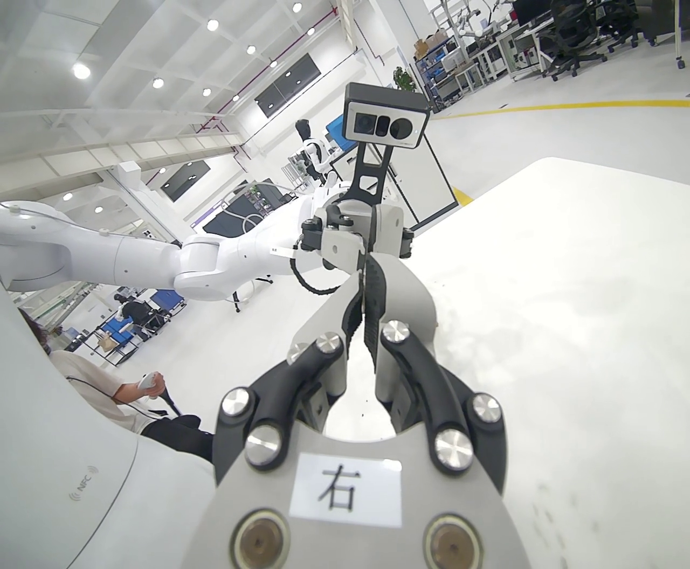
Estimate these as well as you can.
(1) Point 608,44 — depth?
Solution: 2.98 meters.
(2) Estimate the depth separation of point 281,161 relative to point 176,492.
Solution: 6.31 meters.
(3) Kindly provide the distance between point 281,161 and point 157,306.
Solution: 4.79 meters.
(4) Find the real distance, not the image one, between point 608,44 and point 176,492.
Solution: 5.73 meters.
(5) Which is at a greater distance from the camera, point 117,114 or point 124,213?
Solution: Point 124,213.
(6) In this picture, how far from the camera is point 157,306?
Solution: 6.05 meters.
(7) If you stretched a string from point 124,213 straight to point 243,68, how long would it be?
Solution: 4.53 meters.
